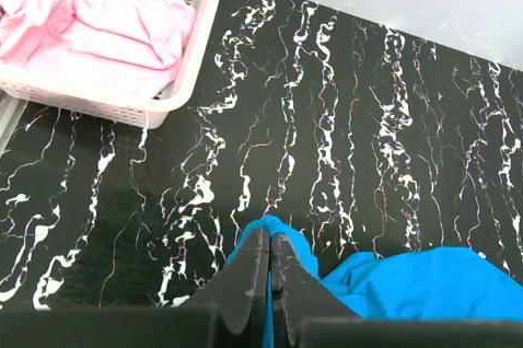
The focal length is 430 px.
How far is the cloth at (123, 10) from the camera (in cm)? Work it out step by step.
Physical size ≈ 23.5 cm
Edges: (4, 10), (193, 10)
Size in the image = 193 − 4 = 189 px
Distance = focal length × physical size ÷ size in the image = 430 × 23.5 ÷ 189 = 53.5 cm
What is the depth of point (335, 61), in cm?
70.2
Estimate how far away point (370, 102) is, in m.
0.684
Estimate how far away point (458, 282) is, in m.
0.568
